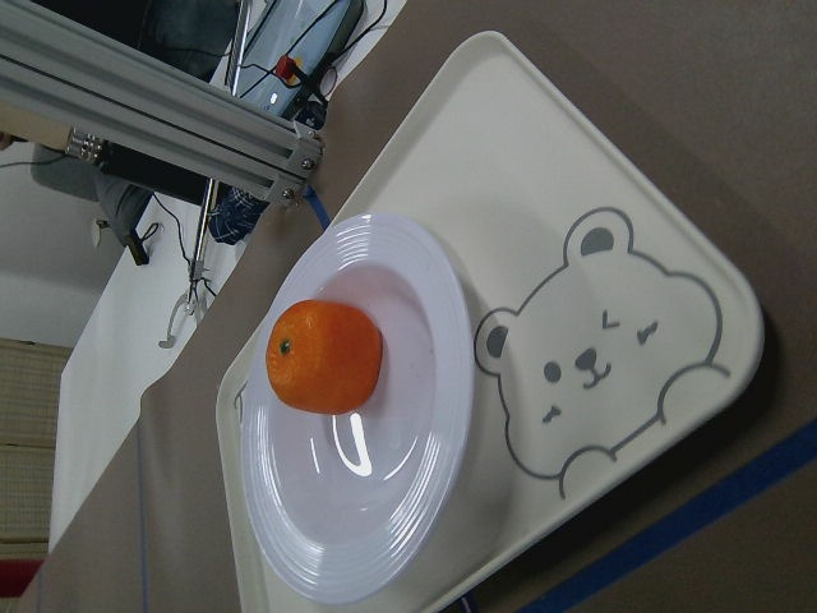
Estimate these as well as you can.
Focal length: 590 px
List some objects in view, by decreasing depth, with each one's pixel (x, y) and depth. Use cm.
white plate: [337, 507], 37.0 cm
white bear tray: [607, 328], 25.8 cm

